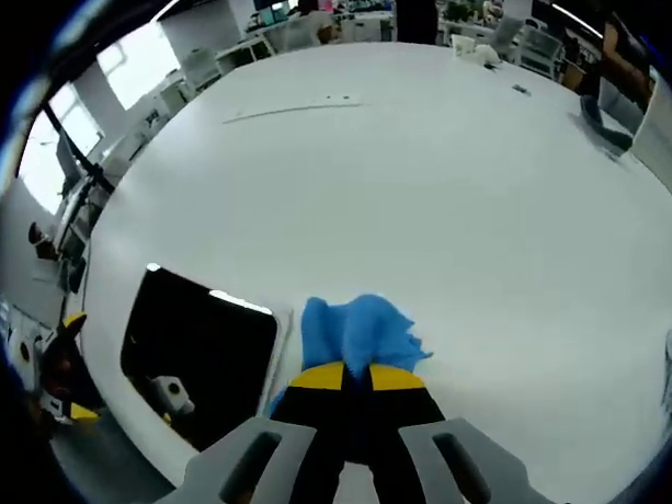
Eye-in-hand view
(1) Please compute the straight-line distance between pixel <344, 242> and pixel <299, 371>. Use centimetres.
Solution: About 11.3 centimetres.
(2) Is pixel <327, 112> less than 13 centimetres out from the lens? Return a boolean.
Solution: False
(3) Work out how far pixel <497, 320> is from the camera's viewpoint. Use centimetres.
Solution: Depth: 14.2 centimetres.
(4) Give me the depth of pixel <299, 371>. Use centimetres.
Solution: It's about 15.5 centimetres away.
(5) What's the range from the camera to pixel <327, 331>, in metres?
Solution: I'd say 0.117 metres.
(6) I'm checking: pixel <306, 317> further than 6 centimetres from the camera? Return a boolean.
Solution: True
